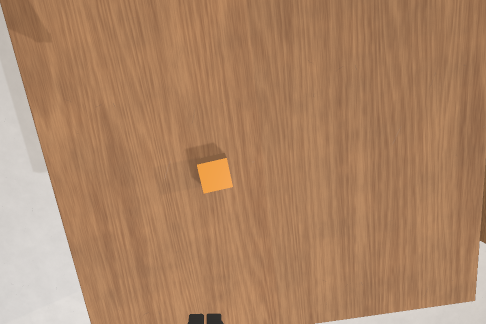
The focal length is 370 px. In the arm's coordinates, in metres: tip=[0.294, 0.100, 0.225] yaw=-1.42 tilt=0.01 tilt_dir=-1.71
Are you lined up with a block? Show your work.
Block: pixel (214, 173)
Where the gripper would land: (200, 172)
Gap right in the picture ≈ 0.018 m
Gap up in the picture ≈ -0.003 m
Picture right, in the arm's axes = (cos(yaw), sin(yaw)) = (cos(-1.42), sin(-1.42)) = (0.150, -0.989)
Picture up, in the arm's axes = (-sin(yaw), cos(yaw)) = (0.989, 0.150)
Move = gap right × picture right + gap up × picture up = 0.018 × (0.150, -0.989) + (-0.003) × (0.989, 0.150) = (0.000, -0.018) m
Goal = tip + move = (0.294, 0.100) + (0.000, -0.018) = (0.294, 0.082) m
Length of the move = √(0.000² + (-0.018)²) = 0.018 m
Lined up (within 0.02 m)? 0.018 < 0.02, so yes
